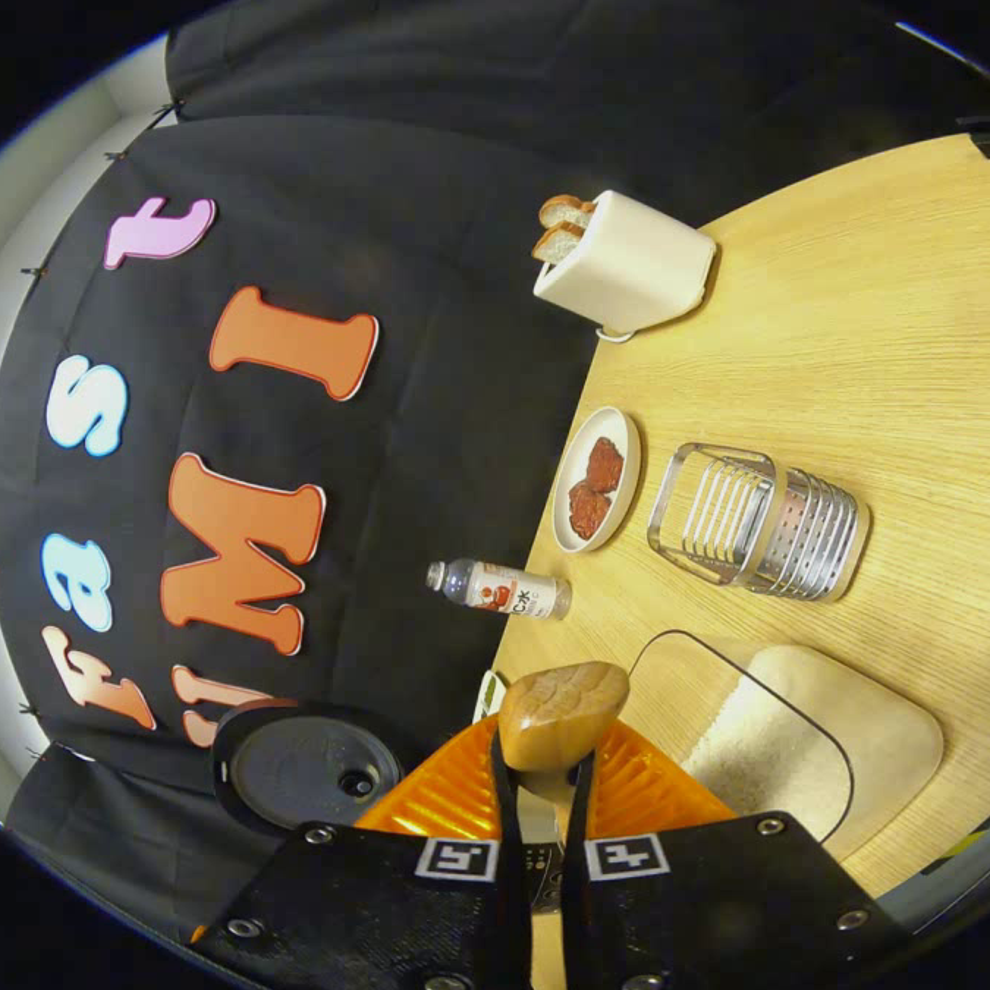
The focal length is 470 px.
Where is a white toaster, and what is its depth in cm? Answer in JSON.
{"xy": [628, 264], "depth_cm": 41.5}
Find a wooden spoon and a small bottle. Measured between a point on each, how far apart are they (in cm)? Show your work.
Wooden spoon: at (562, 712), depth ≈ 9.8 cm
Small bottle: at (496, 590), depth ≈ 56.9 cm
Difference in the image plane ≈ 9.0 cm
Depth difference = 56.9 − 9.8 = 47.1 cm
Straight-line distance = √(difference in the image plane² + depth difference²) = √(9.0² + 47.1²) = 48.0 cm
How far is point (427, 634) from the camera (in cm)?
84.5
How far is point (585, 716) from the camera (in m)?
0.10
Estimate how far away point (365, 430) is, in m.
0.74
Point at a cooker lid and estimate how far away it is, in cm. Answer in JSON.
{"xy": [305, 770], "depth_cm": 38.5}
